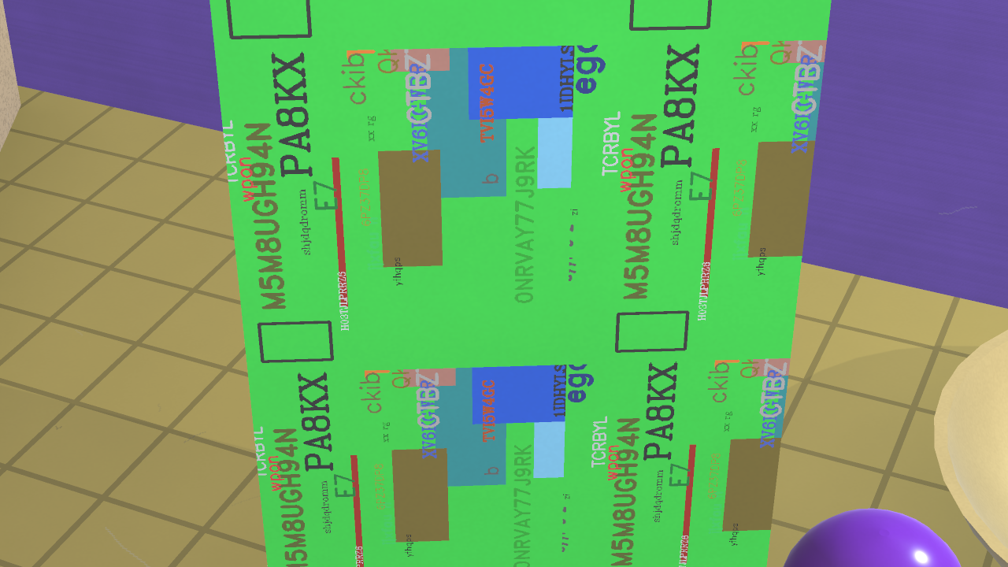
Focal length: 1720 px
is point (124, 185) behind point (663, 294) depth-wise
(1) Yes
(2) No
1
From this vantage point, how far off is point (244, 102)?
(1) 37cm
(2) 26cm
2
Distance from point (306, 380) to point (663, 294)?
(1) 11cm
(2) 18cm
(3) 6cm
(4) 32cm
3
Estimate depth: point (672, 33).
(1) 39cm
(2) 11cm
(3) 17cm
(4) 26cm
4
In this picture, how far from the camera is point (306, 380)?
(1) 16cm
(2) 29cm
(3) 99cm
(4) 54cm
2
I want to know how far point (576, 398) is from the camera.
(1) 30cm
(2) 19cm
1
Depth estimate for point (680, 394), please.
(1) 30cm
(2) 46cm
1
